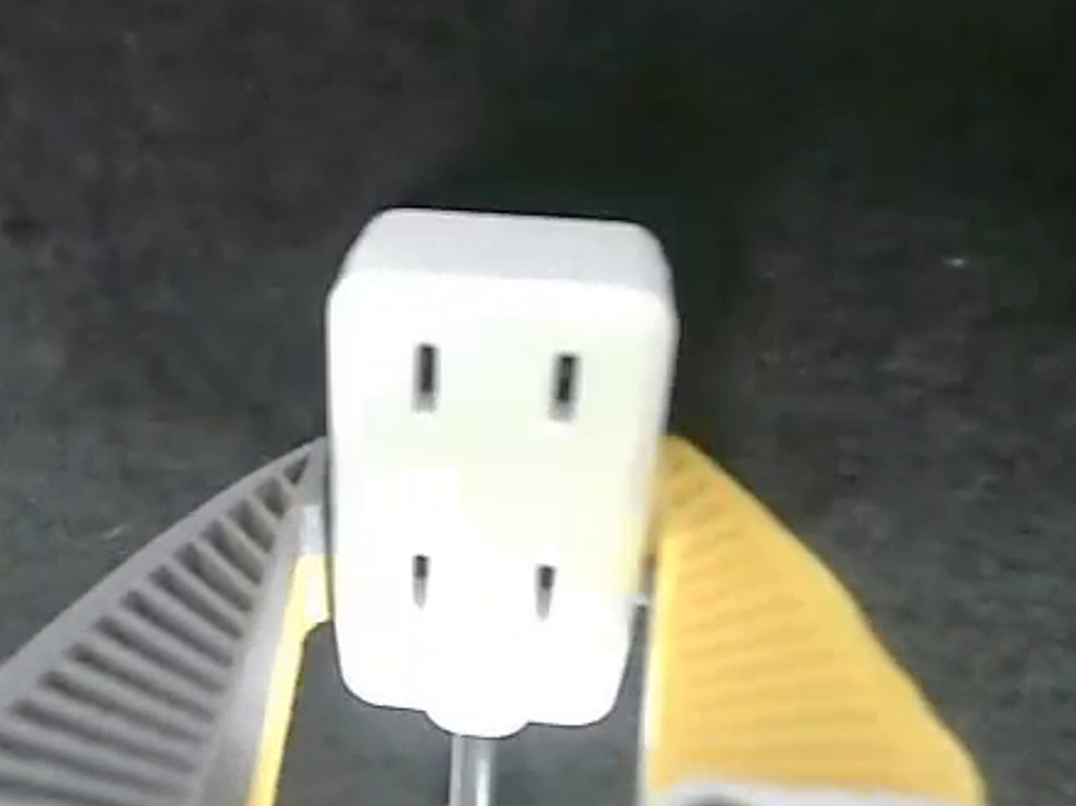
[INFO] measured depth of the white outlet block: 10.2 centimetres
[INFO] the white outlet block measured width: 3.0 centimetres
